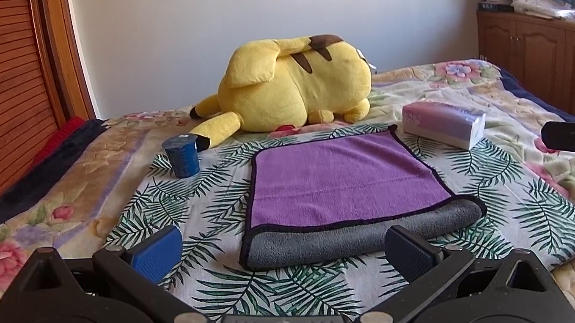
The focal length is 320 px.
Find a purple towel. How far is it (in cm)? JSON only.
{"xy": [328, 199], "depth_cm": 43.3}
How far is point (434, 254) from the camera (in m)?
0.096
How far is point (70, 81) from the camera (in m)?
1.467
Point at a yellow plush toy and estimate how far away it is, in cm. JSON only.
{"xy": [274, 84], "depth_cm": 71.5}
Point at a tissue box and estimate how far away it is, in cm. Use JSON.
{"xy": [457, 127], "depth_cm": 50.5}
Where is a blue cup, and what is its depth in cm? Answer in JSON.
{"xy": [180, 147], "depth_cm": 53.3}
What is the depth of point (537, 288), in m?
0.064
